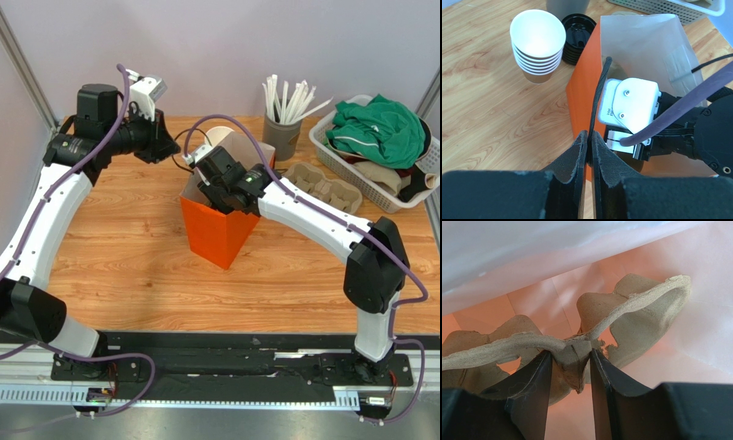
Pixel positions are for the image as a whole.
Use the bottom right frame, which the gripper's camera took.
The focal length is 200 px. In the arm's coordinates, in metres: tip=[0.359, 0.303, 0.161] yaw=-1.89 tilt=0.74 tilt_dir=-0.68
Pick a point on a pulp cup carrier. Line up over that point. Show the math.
Pulp cup carrier: pixel (633, 317)
Spot straight below the gripper: (569, 352)
Offset right in the picture ≈ 0.054 m
Offset up in the picture ≈ 0.024 m
Picture right, in the arm's axes = (cos(yaw), sin(yaw)) = (cos(-1.89), sin(-1.89)) = (-0.314, -0.949)
Picture up, in the arm's axes = (-sin(yaw), cos(yaw)) = (0.949, -0.314)
Move = offset right × picture right + offset up × picture up = 0.054 × (-0.314, -0.949) + 0.024 × (0.949, -0.314) = (0.006, -0.059) m
Target = tip + move = (0.359, 0.303) + (0.006, -0.059) = (0.365, 0.244) m
Length of the move = √(0.006² + (-0.059)²) = 0.059 m
Lined up before the move (within 0.02 m)? 0.059 ≥ 0.02, so no
